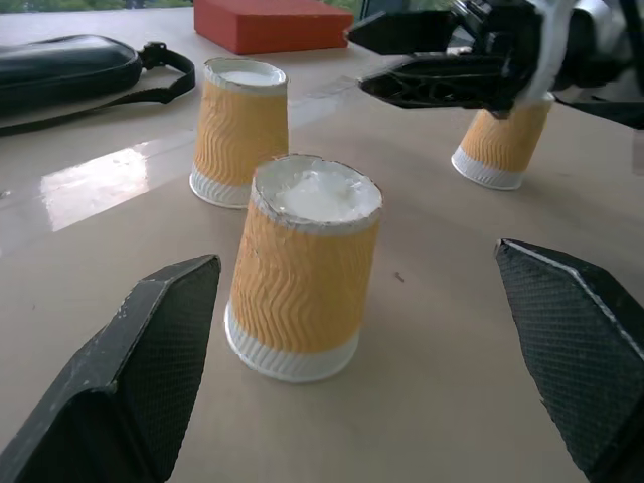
The photo places the surface at (275, 88) at a depth of 25cm.
Relative to the camera, the surface at (489, 147) sits at a depth of 35cm.
Seen from the camera, of the surface at (473, 165) and the surface at (298, 371) the further one is the surface at (473, 165).
Between the surface at (227, 425) and the surface at (151, 107), the distance is 33cm.
